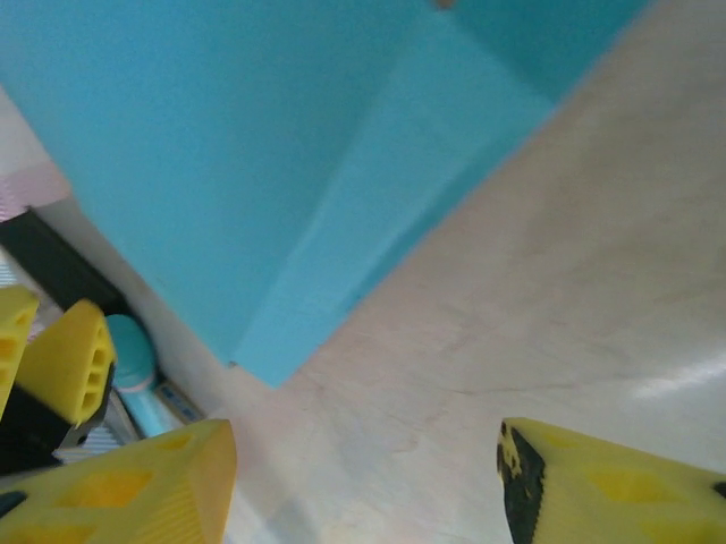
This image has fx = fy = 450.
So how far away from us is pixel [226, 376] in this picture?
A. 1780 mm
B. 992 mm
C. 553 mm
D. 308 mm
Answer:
D.
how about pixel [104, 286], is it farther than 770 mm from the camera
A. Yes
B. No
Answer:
B.
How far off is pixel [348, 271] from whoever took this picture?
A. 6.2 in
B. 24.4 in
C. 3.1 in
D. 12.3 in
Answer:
A.
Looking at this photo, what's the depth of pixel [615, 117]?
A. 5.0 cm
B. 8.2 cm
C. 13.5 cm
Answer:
B.
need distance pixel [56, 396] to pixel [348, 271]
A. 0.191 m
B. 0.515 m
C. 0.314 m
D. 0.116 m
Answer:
A.
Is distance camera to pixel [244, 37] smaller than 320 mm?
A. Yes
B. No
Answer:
A.
